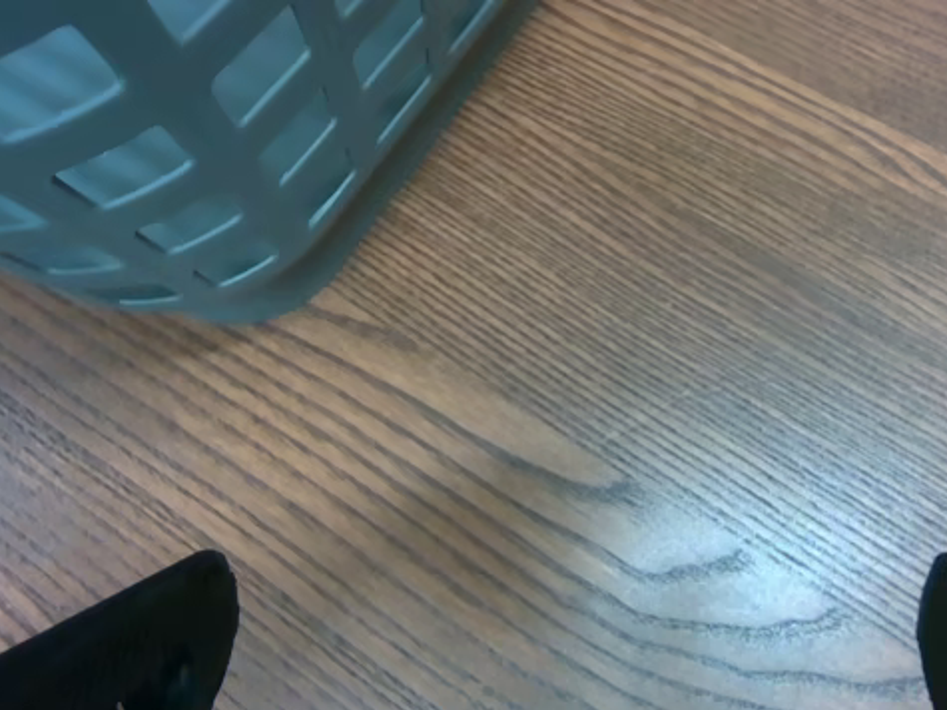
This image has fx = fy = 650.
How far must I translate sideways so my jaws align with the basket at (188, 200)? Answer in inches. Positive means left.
3

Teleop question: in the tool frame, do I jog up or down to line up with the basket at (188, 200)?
up

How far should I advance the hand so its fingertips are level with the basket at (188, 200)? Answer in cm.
5

